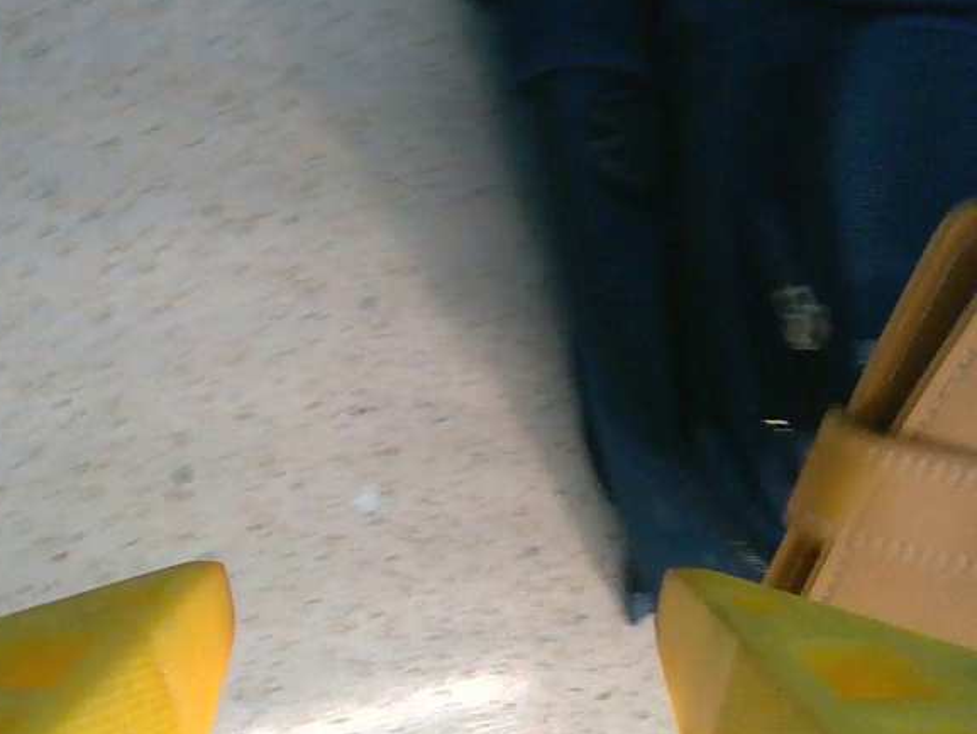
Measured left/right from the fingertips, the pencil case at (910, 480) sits eighty-one millimetres right.
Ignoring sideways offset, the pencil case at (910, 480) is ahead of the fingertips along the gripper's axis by twenty-five millimetres.
